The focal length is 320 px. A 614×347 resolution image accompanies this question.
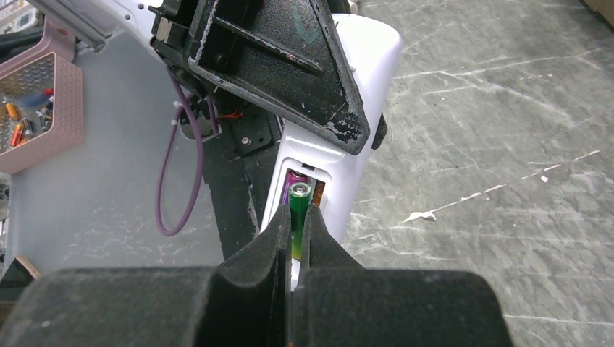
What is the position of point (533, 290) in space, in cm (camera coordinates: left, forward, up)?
(-21.8, 30.6, -11.7)

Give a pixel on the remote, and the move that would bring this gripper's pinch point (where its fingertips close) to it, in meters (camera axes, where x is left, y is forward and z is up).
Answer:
[362, 87], offset (-0.027, -0.016, 0.055)

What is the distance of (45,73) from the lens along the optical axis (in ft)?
1.923

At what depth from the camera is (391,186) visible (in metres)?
0.375

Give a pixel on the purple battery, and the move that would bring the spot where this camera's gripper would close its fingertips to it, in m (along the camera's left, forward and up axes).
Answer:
(292, 179), offset (0.004, 0.006, 0.015)

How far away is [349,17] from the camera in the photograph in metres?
0.137

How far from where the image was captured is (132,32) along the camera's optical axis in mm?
342

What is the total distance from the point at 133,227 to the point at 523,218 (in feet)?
1.643

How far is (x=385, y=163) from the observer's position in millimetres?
386

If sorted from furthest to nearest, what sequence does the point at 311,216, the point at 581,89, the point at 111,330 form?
1. the point at 581,89
2. the point at 311,216
3. the point at 111,330

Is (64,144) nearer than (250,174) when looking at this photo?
No

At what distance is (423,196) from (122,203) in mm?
433

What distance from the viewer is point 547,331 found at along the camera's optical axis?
0.294 m

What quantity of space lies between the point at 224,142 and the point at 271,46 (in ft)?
1.101

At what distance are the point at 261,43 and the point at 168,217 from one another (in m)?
0.383

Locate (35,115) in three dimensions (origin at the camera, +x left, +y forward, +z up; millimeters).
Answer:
(524, 588, 108)

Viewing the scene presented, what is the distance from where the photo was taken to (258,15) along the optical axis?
0.439ft

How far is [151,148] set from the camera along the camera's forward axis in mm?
490

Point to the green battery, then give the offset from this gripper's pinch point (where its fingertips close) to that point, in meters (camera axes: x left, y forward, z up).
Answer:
(298, 217), offset (0.000, -0.026, 0.001)

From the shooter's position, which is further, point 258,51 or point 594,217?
point 594,217
